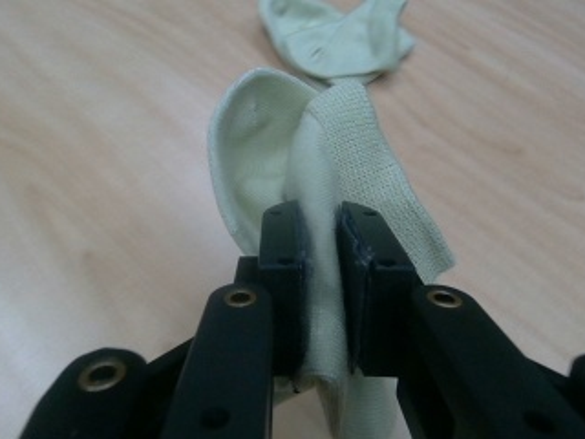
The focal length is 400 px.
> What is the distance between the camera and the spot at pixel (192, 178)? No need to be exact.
0.21 m.
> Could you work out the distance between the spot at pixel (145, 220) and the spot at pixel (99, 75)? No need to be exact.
0.11 m.
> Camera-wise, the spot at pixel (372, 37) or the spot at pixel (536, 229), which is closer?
The spot at pixel (536, 229).
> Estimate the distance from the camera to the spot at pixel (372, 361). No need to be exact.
0.07 m.
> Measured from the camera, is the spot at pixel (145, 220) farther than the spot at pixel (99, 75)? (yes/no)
No.
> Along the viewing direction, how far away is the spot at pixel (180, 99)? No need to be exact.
0.23 m.
